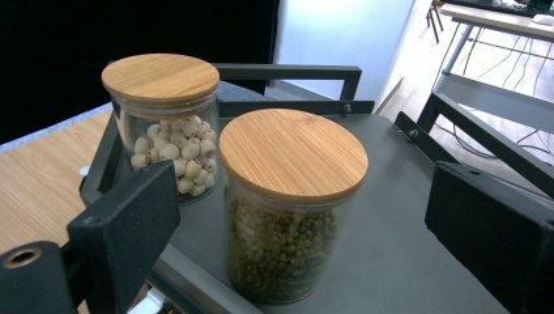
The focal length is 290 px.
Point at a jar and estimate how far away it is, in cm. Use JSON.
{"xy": [294, 161], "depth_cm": 11.8}
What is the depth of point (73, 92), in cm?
108.6
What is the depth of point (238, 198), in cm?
11.9
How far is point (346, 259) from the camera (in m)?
0.183
